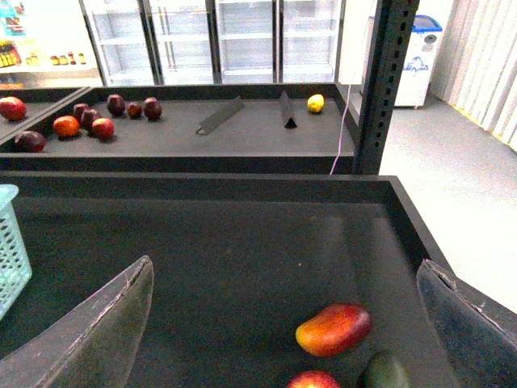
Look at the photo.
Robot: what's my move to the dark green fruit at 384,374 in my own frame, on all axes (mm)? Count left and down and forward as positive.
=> -155, 335, 168
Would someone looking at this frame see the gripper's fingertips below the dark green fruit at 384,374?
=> no
